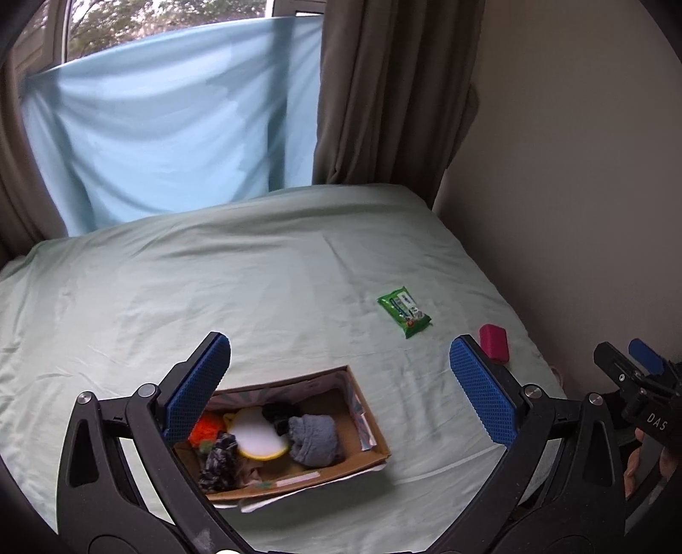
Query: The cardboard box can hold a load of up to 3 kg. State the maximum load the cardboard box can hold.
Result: 3 kg
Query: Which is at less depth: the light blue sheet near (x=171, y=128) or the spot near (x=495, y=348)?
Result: spot near (x=495, y=348)
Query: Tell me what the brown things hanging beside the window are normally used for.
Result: They are curtains, used to block light and give privacy.
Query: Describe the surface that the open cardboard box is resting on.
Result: The box is resting on a bed covered with a pale green sheet.
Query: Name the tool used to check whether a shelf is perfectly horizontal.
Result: A spirit level
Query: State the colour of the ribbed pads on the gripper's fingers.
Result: The ribbed pads are blue.
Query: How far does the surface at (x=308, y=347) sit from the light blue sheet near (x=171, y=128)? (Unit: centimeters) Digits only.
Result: 75.7
